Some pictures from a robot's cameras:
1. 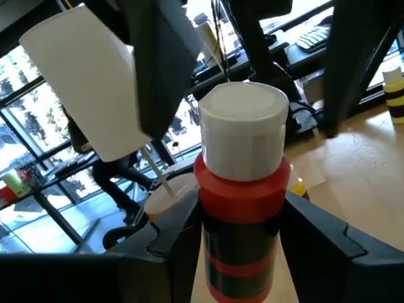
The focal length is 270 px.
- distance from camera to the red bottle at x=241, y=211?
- About 8.4 cm.
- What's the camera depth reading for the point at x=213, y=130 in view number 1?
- Estimated at 7.8 cm.
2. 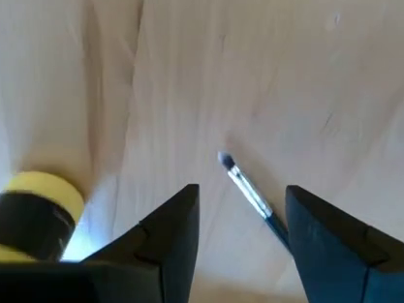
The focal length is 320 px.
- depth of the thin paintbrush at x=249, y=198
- It's about 13.8 cm away.
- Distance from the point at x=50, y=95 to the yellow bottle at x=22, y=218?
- ~4.8 cm
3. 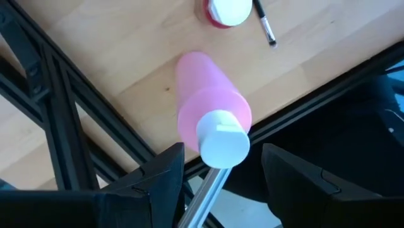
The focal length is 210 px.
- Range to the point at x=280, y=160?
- It's 8.5 cm away.
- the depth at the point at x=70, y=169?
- It's roughly 15.9 cm from the lens.
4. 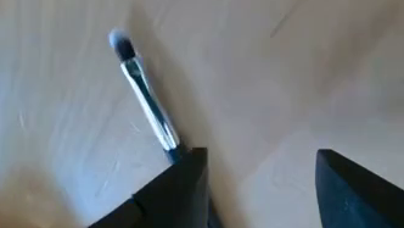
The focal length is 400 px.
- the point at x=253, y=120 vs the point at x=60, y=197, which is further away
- Farther: the point at x=60, y=197
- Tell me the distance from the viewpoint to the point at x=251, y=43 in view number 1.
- It's 49.8 cm away.
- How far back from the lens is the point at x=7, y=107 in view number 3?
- 24.0 cm.
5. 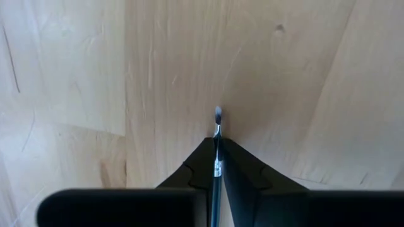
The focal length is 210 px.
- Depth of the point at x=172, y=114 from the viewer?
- 10.4 cm.
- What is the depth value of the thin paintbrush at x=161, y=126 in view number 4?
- 11.9 cm or so.
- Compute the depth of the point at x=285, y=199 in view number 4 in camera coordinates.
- The depth is 13.1 cm.
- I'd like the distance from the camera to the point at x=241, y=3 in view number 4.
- About 9.2 cm from the camera.
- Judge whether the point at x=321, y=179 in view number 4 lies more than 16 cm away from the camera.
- No.
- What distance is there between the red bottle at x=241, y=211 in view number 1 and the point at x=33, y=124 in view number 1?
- 414.6 cm or so.
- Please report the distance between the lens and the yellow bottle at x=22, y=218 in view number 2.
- Depth: 12.2 cm.
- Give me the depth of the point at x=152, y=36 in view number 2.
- 10.1 cm from the camera.
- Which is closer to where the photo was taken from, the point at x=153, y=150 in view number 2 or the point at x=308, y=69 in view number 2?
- It's the point at x=308, y=69 in view number 2.
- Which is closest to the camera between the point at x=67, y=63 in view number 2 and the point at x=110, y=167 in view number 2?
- The point at x=67, y=63 in view number 2, I think.
